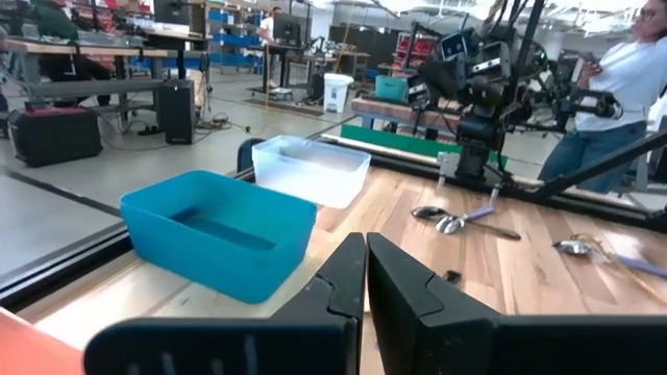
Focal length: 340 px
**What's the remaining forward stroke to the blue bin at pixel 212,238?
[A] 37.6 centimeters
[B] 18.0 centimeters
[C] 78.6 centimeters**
B

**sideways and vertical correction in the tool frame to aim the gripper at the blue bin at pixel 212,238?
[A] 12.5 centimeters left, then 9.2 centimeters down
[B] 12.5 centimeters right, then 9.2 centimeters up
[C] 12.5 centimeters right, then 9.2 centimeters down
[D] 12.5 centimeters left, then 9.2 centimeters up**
A

